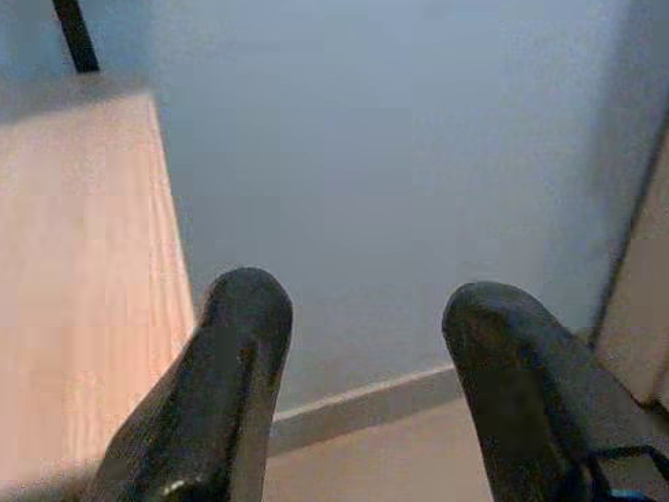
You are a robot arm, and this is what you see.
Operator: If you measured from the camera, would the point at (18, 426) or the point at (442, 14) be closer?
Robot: point at (18, 426)
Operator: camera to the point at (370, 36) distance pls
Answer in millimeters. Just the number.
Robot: 602
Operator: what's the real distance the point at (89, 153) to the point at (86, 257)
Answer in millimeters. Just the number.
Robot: 121
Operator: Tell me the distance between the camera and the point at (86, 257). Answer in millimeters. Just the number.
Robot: 248
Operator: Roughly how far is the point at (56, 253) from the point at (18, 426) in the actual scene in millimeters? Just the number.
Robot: 103
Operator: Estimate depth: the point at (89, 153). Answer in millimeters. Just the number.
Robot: 344
